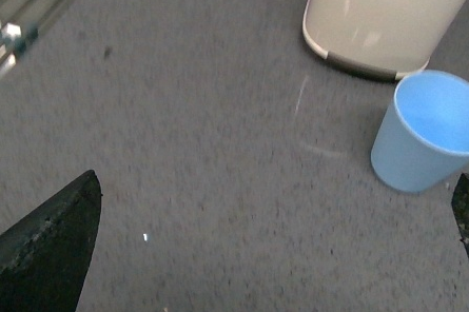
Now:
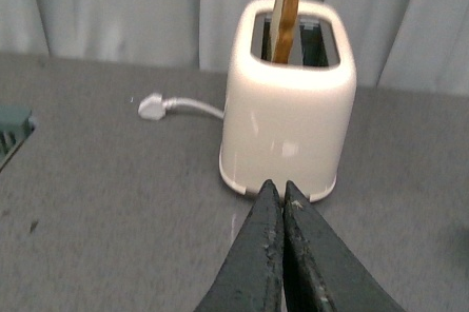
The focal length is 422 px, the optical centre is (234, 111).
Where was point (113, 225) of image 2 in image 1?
[185, 64]
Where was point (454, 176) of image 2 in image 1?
out of view
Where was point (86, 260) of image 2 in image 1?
[157, 94]
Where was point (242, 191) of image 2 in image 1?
[324, 55]
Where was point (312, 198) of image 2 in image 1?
[398, 76]
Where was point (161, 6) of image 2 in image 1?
out of view
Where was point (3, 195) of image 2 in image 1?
[79, 17]
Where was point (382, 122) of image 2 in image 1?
out of view
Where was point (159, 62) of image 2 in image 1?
out of view
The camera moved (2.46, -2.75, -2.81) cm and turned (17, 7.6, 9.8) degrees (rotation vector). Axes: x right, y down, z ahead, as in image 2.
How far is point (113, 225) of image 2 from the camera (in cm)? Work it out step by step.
In image 1: (185, 64)
Lens distortion: small
Corrected for the turn = (185, 64) rotated by (-17, -7.6, -9.8) degrees = (129, 205)
Parallax in y = 205 − 225 = -20 px
Pixels from centre = 205 − 111 = 94 px
Depth = (focal length × move down − pixels from centre × move ahead) ÷ parallax = (422 × (-2.75) − 94 × (-2.81)) ÷ (-20) = (-1160.5 − (-264.14)) ÷ (-20) = -896.36 ÷ (-20) = 44.8 cm
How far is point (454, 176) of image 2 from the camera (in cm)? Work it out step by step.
In image 1: out of view, so can't triangulate
Depth ≈ 53.7 cm
